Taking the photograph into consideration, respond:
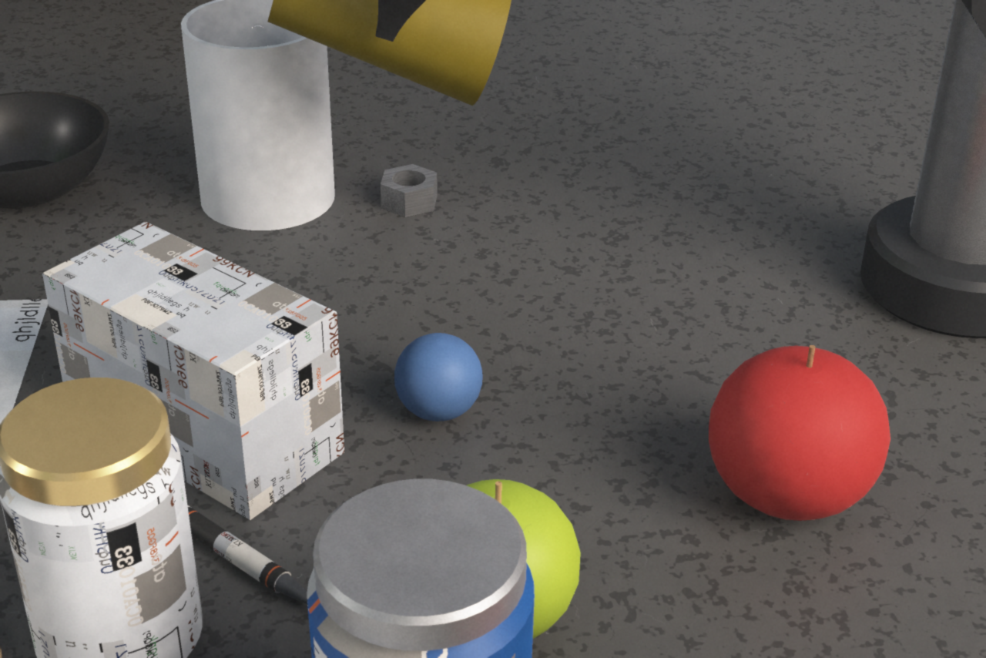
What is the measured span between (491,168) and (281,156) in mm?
152

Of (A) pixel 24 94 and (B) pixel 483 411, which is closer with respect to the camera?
(B) pixel 483 411

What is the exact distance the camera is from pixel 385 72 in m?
1.050

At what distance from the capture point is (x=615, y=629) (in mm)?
597

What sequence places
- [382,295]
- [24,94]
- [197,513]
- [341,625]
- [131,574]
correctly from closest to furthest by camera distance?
[341,625], [131,574], [197,513], [382,295], [24,94]

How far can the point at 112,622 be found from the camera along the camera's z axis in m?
0.538

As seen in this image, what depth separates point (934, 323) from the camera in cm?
77.4

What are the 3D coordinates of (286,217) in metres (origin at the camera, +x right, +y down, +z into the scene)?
(-0.122, -0.066, 0.860)

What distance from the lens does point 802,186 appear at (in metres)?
0.916

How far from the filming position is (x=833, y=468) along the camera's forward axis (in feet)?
2.007

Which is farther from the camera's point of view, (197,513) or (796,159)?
(796,159)

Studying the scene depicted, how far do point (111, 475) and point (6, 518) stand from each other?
51 millimetres

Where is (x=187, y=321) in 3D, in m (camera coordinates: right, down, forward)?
(-0.133, -0.003, 0.635)

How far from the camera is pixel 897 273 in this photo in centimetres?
77.8

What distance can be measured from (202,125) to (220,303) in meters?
0.223

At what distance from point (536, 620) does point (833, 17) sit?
0.733m

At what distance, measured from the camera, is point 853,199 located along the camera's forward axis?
0.902 metres
